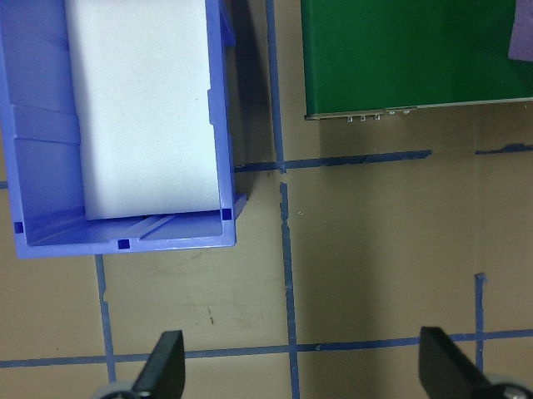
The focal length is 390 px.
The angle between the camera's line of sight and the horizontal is 83 degrees.
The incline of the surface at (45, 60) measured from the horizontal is 87 degrees.
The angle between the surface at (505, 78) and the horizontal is 2 degrees.
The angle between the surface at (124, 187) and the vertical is 88 degrees.
